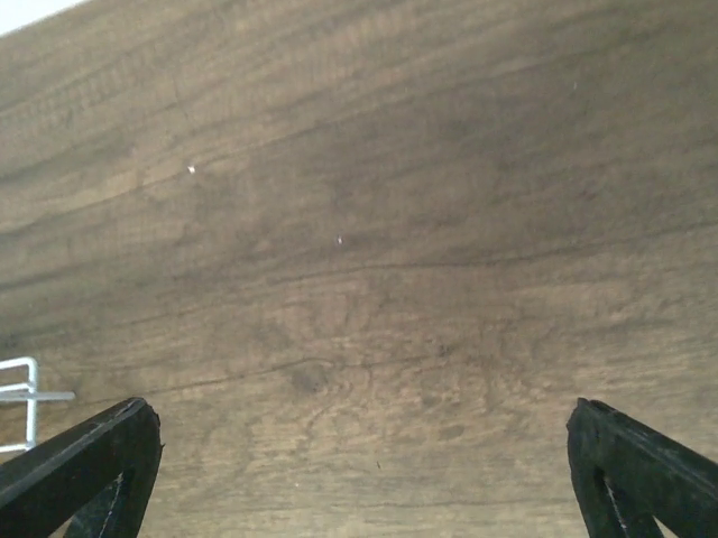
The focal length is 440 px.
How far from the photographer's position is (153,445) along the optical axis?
9.3cm

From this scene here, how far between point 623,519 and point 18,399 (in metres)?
0.28

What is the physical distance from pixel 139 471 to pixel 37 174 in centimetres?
28.3

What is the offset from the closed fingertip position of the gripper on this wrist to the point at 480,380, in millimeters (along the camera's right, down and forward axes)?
(53, 14, 96)

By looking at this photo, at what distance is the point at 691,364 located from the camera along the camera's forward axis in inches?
6.80

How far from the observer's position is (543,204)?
0.664 feet

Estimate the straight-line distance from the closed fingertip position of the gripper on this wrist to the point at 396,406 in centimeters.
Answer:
10.7

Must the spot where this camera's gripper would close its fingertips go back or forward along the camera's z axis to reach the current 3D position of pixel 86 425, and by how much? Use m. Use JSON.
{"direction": "back", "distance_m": 0.018}

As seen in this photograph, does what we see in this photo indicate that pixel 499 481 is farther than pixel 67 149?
No

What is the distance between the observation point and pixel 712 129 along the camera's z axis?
0.19 metres

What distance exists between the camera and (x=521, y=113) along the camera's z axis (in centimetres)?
21.6

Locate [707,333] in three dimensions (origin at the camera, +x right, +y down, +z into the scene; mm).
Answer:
(141, 26, 174)

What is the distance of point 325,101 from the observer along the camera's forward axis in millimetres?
246

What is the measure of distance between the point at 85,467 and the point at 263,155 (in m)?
0.20

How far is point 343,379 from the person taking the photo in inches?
8.10

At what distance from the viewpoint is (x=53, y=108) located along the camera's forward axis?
300 mm

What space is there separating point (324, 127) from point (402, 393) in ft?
0.48

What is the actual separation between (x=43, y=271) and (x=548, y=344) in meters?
0.29

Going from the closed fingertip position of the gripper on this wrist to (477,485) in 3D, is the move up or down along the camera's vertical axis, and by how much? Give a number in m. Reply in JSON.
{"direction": "down", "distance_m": 0.056}

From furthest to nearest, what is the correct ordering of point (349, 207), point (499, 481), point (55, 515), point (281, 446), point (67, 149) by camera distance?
point (67, 149), point (349, 207), point (281, 446), point (499, 481), point (55, 515)

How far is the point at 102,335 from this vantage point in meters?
0.24

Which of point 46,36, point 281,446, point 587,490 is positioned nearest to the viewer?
point 587,490

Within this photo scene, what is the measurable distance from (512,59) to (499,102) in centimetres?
2.5

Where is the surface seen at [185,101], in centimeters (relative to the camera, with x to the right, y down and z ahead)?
(-10.7, -10.5, 27.2)

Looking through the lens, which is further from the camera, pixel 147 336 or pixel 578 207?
pixel 147 336

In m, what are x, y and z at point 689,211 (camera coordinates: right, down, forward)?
(0.143, -0.025, 0.186)

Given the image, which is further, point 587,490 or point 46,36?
point 46,36
